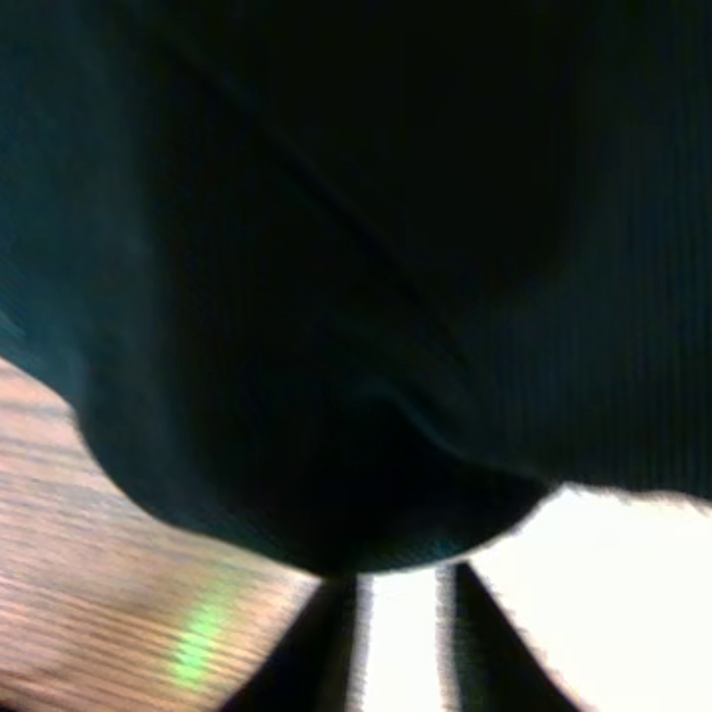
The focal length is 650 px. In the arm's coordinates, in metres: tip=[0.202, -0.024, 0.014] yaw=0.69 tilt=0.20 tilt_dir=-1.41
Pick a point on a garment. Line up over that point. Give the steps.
Garment: at (420, 343)
Going straight down, the gripper lands at: (418, 456)
Offset right in the picture: about -0.001 m
Offset up in the picture: about 0.028 m
Picture right, in the arm's axes = (cos(yaw), sin(yaw)) = (cos(0.69), sin(0.69)) = (0.771, 0.637)
Picture up, in the arm's axes = (-sin(yaw), cos(yaw)) = (-0.637, 0.771)
Move = offset right * picture right + offset up * picture up = -0.001 * (0.771, 0.637) + 0.028 * (-0.637, 0.771) = (-0.019, 0.021) m
Target = tip + move = (0.202, -0.024) + (-0.019, 0.021) = (0.183, -0.003) m
Distance to move = sqrt((-0.019)^2 + 0.021^2) = 0.028 m
Lined up already (within 0.02 m)? 0.028 >= 0.02, so no
